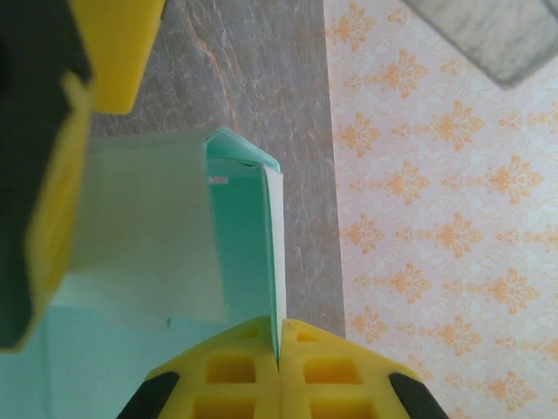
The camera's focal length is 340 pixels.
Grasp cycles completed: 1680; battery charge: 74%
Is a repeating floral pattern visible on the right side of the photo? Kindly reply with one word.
Yes
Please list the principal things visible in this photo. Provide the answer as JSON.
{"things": ["yellow gripper fingers", "teal box-like object with a flap", "grey marbled surface", "pale surface with orange floral pattern", "grey object at the top right", "dark and yellow object at the left"]}
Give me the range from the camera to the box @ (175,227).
Its depth is about 2.7 in.
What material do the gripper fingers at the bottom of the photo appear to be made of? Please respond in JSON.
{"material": "plastic"}
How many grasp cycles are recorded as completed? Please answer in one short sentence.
The record shows 1680 completed grasp cycles.
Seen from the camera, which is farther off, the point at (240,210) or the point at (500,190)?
The point at (500,190) is the more distant one.
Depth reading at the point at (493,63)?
The camera is 15.7 in from the point at (493,63).
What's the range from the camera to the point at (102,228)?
Approximately 2.8 in.
